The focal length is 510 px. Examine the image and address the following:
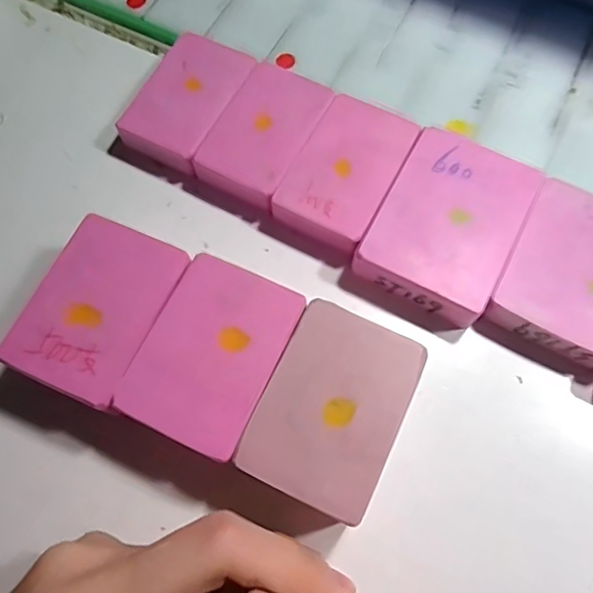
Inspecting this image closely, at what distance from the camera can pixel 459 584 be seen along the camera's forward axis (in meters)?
0.194

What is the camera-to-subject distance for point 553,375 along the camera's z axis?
21.9 centimetres

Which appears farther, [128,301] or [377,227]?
[377,227]

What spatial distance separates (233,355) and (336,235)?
0.073m

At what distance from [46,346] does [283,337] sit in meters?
0.089

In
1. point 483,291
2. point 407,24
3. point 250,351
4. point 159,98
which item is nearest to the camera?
point 250,351

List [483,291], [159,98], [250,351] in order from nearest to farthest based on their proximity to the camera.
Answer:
[250,351] → [483,291] → [159,98]

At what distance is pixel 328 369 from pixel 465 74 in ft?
0.589

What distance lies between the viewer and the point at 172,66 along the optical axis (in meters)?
0.256

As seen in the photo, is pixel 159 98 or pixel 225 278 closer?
pixel 225 278

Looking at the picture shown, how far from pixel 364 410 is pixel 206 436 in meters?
0.056

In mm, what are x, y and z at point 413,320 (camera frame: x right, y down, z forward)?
(52, 11, 229)

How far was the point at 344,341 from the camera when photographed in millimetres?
188

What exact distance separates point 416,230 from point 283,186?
2.46 inches

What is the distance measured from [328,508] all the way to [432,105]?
0.197m

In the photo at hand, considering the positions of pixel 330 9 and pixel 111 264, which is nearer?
pixel 111 264

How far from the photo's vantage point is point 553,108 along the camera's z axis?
0.258 meters

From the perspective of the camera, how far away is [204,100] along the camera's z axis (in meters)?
0.247

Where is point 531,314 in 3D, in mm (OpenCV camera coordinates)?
(97, 8, 211)

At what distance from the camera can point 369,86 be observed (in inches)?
10.43

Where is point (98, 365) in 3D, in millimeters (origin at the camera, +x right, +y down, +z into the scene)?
(-73, 25, 189)

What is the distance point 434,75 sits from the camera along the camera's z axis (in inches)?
10.49

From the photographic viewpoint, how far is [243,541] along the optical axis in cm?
13.5
